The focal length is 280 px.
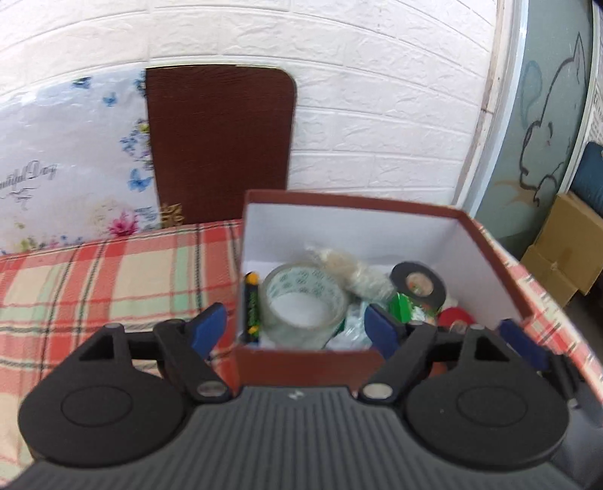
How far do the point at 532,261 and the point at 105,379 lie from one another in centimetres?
133.0

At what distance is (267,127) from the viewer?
37.1 cm

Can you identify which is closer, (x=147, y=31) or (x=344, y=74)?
(x=147, y=31)

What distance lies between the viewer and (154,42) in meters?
0.262

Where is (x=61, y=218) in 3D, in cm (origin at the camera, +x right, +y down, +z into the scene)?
(-35.3, -3.6, 32.1)

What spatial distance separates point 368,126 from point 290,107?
0.158 metres

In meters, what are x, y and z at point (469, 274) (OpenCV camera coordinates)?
(0.218, 0.040, 0.298)

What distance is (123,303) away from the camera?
276 mm

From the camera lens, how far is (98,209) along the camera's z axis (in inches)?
13.43

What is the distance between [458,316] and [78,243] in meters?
0.539

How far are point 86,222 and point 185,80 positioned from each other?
9.99 inches

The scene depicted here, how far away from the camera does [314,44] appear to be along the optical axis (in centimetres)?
33.5

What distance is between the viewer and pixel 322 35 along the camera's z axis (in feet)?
1.077

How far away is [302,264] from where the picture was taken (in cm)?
29.5

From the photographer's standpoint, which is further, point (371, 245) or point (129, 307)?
point (371, 245)

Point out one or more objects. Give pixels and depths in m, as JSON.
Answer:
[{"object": "brown cardboard box", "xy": [301, 363], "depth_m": 0.167}]

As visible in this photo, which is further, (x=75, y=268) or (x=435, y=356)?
(x=75, y=268)

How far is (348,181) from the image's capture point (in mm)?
504
